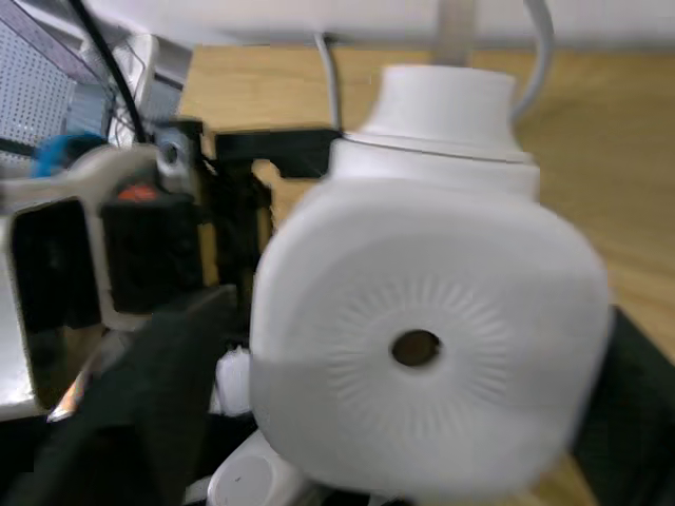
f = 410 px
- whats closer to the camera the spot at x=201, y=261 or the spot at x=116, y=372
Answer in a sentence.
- In the comparison between the spot at x=201, y=261 and the spot at x=116, y=372, the closer to the camera is the spot at x=116, y=372.
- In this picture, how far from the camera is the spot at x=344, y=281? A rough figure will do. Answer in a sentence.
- The distance from the camera to the spot at x=344, y=281 is 66 mm.
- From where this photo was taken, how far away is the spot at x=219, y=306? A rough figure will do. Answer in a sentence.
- Looking through the camera, the spot at x=219, y=306 is about 88 mm away.
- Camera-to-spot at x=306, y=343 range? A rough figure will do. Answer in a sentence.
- From where the picture was taken, the spot at x=306, y=343 is about 70 mm away.
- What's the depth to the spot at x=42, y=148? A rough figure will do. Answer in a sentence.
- Seen from the camera, the spot at x=42, y=148 lies at a depth of 147 mm.
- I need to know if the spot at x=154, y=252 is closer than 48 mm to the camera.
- no
